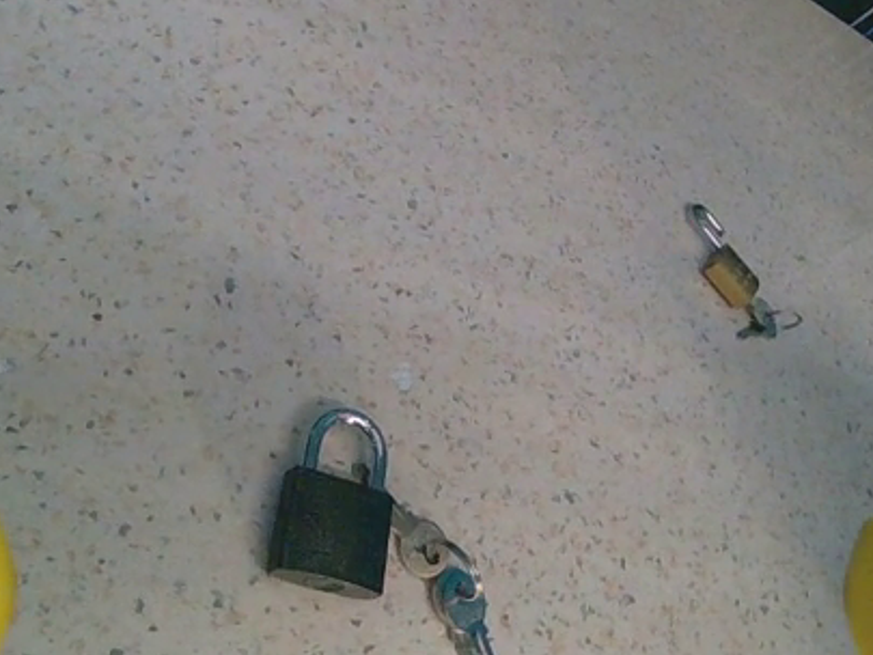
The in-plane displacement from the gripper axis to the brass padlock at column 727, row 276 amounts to 5.5 inches right and 4.6 inches down.
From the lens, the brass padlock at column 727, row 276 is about 15.5 inches away.
